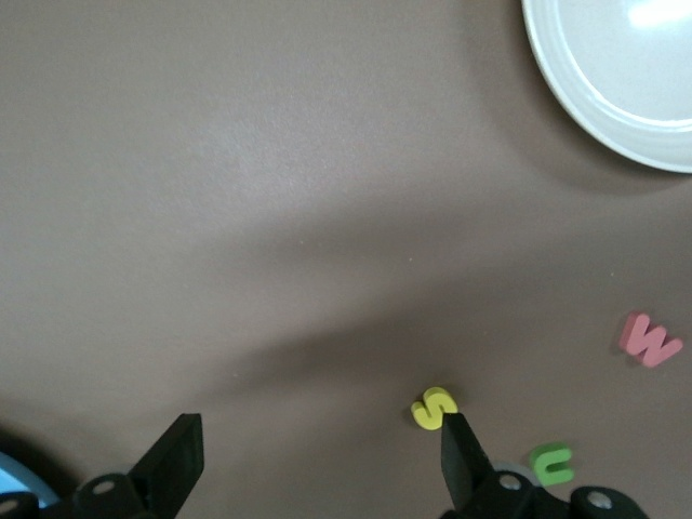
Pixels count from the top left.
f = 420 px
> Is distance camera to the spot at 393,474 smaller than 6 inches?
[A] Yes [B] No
[B] No
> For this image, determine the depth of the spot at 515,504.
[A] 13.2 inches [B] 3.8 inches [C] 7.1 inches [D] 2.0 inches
[B] 3.8 inches
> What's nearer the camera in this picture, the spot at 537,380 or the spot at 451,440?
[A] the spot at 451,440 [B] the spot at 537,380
[A] the spot at 451,440
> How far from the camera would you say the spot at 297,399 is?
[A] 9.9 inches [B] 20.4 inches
[A] 9.9 inches
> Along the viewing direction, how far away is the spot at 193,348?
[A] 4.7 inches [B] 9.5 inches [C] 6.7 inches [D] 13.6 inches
[B] 9.5 inches
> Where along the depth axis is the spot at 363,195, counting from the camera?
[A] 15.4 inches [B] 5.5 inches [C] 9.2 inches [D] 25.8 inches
[C] 9.2 inches
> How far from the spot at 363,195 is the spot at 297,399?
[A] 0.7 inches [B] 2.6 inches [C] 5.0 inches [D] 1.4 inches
[C] 5.0 inches
